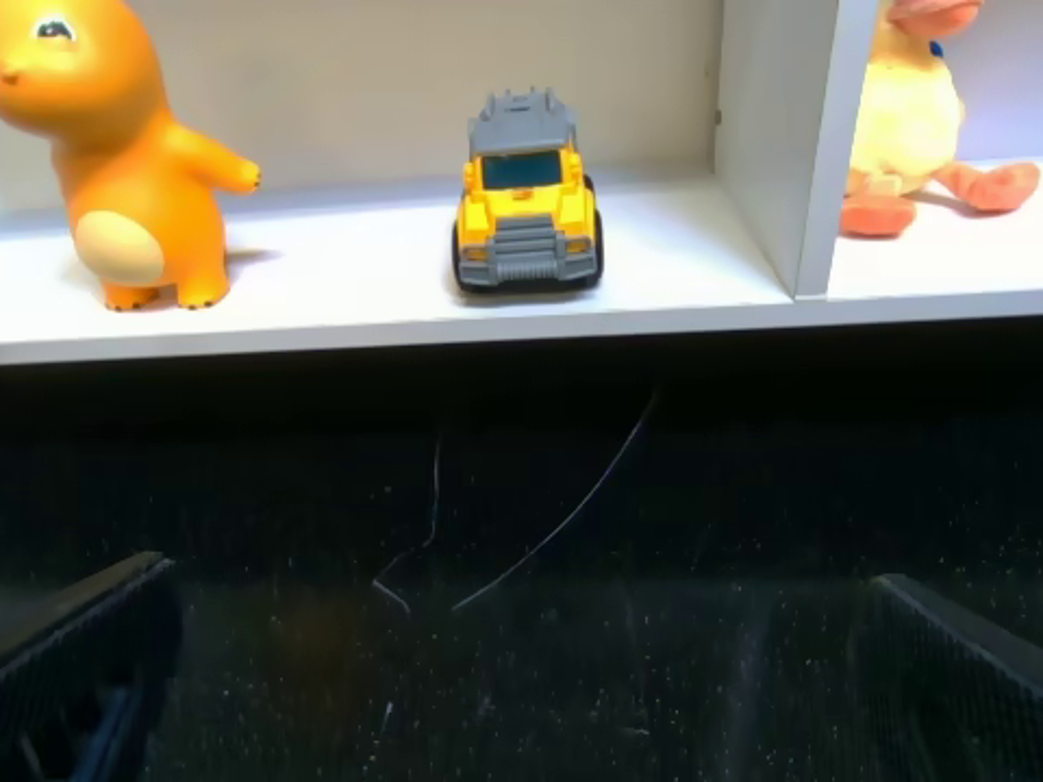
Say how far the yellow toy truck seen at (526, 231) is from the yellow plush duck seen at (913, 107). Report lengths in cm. My estimate is 19.3 centimeters.
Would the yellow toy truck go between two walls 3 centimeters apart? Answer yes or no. No
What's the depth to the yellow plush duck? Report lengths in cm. The camera is 31.6 centimeters from the yellow plush duck.
